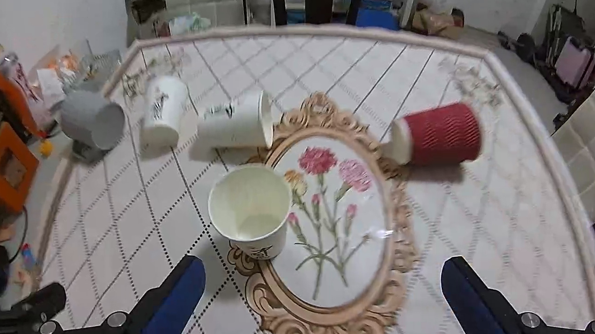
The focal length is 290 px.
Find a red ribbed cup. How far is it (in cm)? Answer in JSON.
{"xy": [441, 136], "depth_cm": 33.2}
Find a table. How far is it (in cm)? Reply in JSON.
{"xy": [510, 232], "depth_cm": 33.2}
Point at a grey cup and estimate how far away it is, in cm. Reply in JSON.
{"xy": [92, 123], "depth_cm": 30.6}
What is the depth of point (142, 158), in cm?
35.8
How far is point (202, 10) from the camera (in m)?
1.089
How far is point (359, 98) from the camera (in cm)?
45.1
